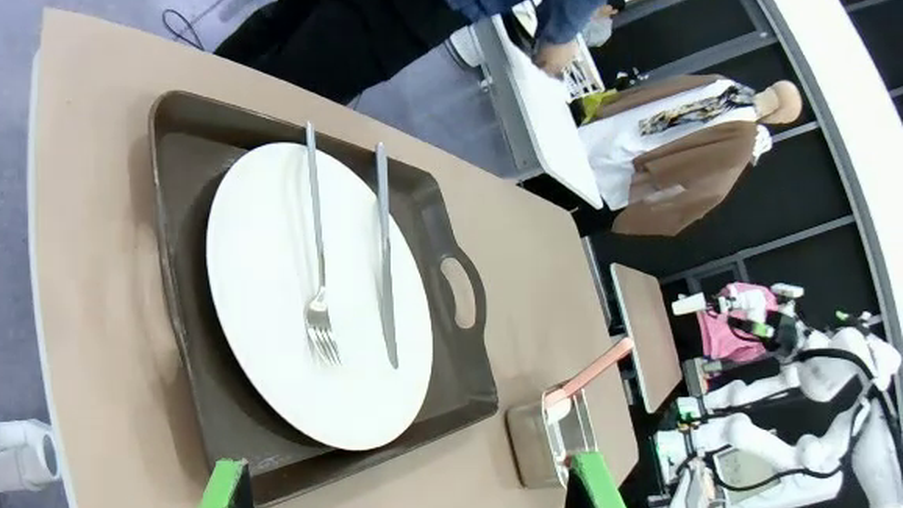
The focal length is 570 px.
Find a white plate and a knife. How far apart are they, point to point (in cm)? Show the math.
White plate: pixel (356, 405), depth ≈ 43.9 cm
Knife: pixel (380, 149), depth ≈ 54.2 cm
Gap in the image plane ≈ 23.3 cm
Depth gap = 54.2 - 43.9 = 10.3 cm
Straight-line distance = √(gap in the image plane² + depth gap²) = √(23.3² + 10.3²) = 25.5 cm
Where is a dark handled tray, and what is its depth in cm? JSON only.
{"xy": [200, 133], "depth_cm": 39.7}
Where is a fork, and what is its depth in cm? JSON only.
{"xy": [317, 316], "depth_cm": 43.4}
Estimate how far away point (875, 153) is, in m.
2.972
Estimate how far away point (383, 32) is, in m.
0.928
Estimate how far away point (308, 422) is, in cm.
38.4
